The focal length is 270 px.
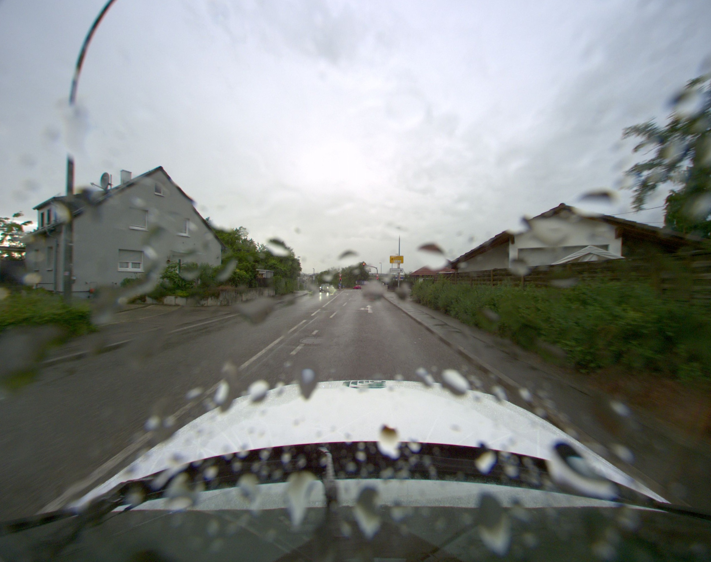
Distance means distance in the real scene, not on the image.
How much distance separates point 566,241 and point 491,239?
3.03 m

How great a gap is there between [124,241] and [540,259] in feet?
76.2

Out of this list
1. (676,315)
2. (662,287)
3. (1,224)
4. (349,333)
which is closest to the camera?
(676,315)

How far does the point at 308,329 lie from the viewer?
8524 mm

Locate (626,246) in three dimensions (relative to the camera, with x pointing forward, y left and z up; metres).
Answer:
(13.43, -13.44, 1.62)

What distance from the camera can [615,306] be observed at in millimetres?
3962

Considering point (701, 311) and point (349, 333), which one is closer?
point (701, 311)

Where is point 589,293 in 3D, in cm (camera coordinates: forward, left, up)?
(444, -381, -23)

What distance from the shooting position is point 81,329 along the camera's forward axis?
7.06m

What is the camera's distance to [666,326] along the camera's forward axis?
3231 mm

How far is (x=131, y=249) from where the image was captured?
16490 millimetres

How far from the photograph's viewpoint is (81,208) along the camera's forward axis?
16383 mm

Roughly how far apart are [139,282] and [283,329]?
1177cm

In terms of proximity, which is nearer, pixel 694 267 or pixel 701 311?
pixel 701 311

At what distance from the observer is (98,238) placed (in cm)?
1521

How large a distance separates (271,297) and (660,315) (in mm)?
24276

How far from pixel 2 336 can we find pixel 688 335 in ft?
38.7

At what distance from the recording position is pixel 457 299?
10996 mm

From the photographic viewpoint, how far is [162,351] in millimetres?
5856

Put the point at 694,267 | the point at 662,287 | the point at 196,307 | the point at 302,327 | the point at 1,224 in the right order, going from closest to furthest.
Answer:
the point at 694,267
the point at 662,287
the point at 302,327
the point at 196,307
the point at 1,224

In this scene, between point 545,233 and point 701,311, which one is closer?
point 701,311

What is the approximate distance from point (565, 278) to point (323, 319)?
791 centimetres

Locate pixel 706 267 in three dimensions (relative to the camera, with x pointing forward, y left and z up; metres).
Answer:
(3.63, -4.72, 0.17)
